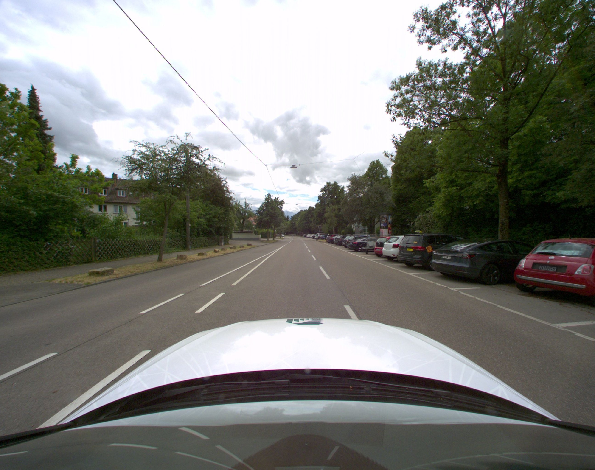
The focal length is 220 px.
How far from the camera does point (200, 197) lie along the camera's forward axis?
25.3 metres

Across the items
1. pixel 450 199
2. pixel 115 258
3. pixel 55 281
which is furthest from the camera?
pixel 450 199

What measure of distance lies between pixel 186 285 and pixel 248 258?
7.95m

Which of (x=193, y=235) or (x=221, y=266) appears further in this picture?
(x=193, y=235)

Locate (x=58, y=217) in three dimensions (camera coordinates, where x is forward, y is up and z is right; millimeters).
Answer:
(10088, 713, -11030)

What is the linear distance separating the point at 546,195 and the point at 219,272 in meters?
18.3

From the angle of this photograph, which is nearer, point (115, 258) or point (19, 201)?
point (19, 201)

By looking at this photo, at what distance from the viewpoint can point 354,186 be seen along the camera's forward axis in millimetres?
30899

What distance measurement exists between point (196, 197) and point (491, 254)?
89.6 ft

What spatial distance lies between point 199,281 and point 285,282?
303cm

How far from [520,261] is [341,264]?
661 cm

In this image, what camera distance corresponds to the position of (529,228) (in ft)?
48.5

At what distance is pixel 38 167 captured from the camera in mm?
9022

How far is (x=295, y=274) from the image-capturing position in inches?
343

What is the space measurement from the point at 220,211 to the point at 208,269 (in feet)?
52.6

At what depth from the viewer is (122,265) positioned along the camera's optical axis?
429 inches

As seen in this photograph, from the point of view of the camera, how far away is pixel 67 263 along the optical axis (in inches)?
402

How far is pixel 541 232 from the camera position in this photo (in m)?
14.3

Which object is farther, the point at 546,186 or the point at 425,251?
the point at 546,186

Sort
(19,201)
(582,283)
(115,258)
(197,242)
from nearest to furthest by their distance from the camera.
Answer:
(582,283)
(19,201)
(115,258)
(197,242)

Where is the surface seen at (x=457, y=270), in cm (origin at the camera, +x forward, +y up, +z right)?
(723, -118, 506)

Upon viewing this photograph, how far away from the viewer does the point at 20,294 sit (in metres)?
5.94

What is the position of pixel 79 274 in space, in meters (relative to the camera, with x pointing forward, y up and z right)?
(8.53, -1.54, -8.51)
